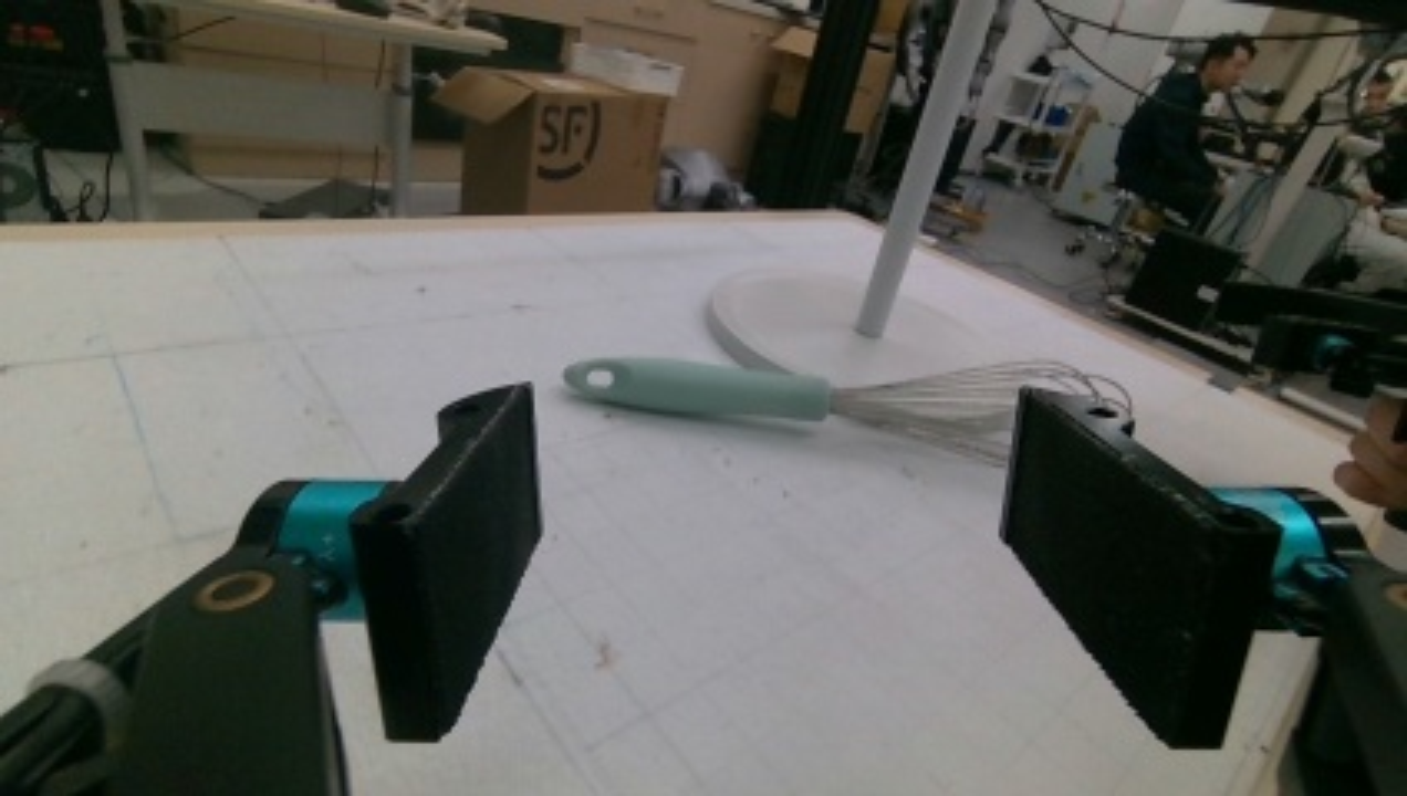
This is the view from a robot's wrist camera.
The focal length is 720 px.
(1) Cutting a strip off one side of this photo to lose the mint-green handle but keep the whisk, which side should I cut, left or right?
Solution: Left.
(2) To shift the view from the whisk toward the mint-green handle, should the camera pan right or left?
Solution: Left.
